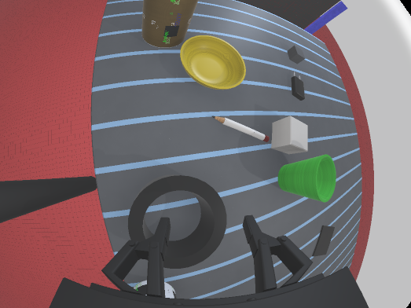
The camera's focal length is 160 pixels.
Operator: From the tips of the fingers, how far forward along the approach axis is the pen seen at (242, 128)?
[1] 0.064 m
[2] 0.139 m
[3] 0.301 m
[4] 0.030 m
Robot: [2]
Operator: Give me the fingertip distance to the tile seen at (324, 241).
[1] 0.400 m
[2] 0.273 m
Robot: [1]
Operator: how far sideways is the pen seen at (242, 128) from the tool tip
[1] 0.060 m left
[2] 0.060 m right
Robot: [2]
